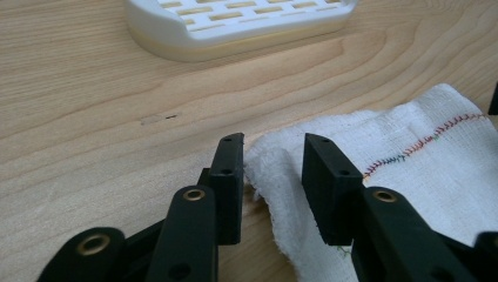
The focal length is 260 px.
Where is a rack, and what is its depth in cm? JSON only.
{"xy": [235, 22], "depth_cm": 14.8}
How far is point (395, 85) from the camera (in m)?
0.172
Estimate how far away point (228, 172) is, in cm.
7.4
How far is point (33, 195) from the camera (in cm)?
9.2
